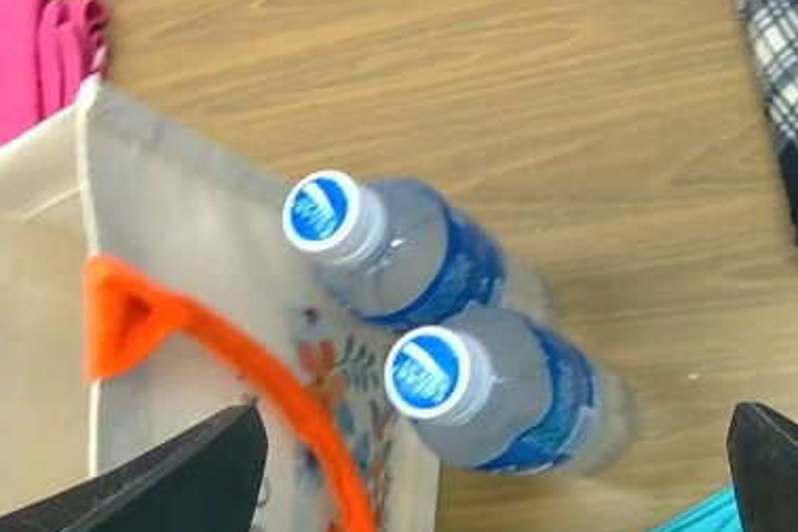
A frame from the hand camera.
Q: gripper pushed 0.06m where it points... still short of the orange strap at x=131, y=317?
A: Yes.
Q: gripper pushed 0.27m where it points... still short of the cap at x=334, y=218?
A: No.
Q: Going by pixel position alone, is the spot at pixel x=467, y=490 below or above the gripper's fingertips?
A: In the camera image, the spot at pixel x=467, y=490 is below the gripper's fingertips.
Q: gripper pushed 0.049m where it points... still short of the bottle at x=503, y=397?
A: Yes.
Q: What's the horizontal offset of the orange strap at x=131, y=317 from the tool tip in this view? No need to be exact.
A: Just about 11cm left.
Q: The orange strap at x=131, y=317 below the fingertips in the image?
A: No.
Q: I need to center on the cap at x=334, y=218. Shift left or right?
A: Going by the photo, left.
